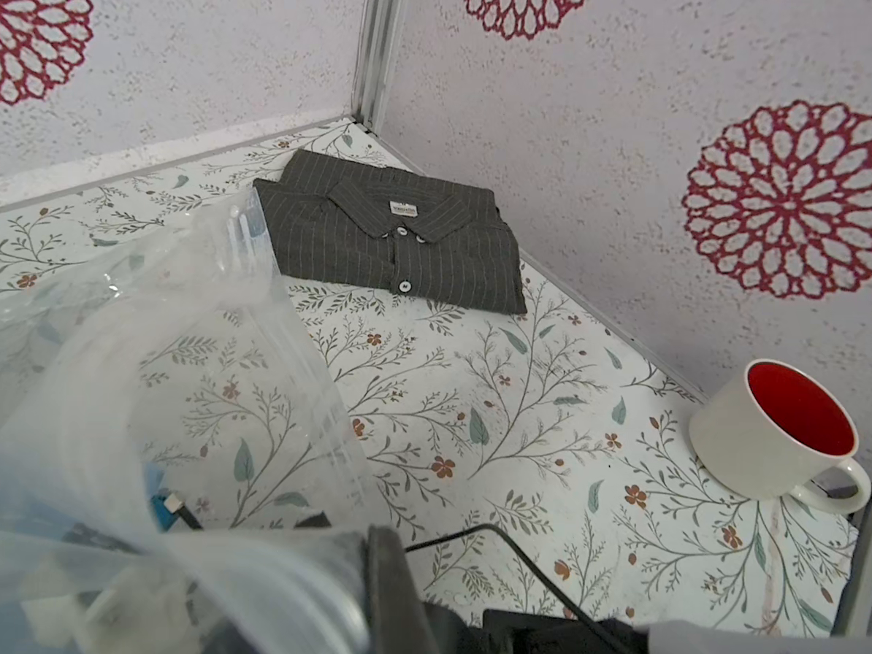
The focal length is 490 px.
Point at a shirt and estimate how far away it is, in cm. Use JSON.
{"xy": [391, 230], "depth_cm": 54.8}
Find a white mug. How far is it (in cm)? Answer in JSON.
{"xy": [775, 431], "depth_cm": 37.1}
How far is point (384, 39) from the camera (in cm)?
71.6
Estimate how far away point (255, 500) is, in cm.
34.1
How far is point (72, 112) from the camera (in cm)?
51.6
